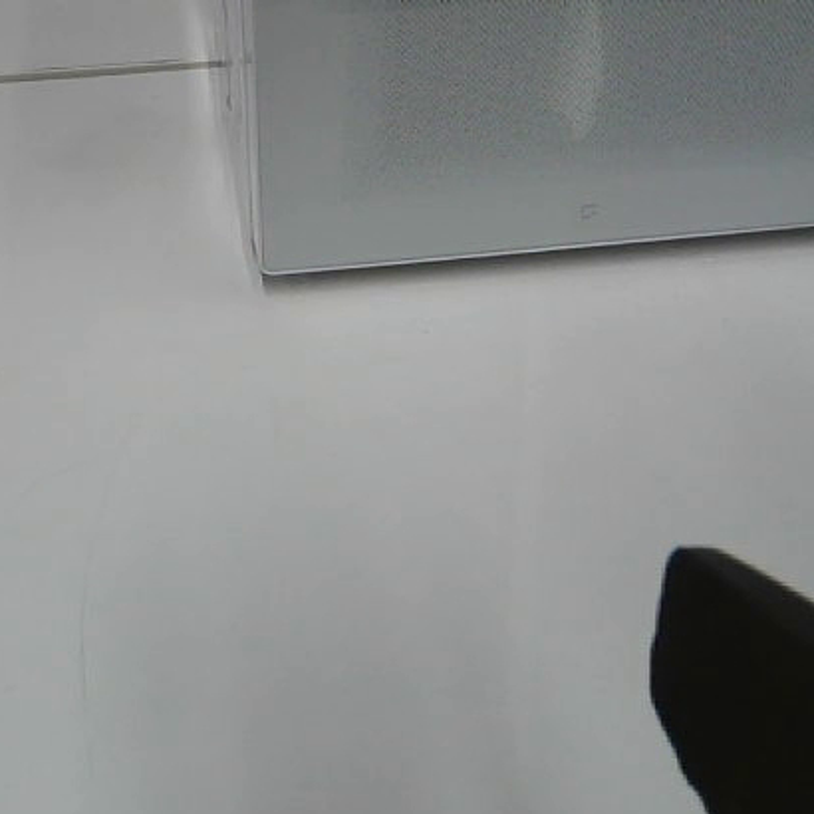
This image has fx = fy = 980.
Is the white box-shaped microwave oven located at x=407, y=130 beyond where the jaws end up after a 20cm advance along their pointing direction? Return JSON.
Answer: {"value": true}
How far does the white box-shaped microwave oven located at x=407, y=130 sit to either side of the jaws in centimetres? Return JSON. Count right as positive.
Answer: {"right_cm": 7.2}
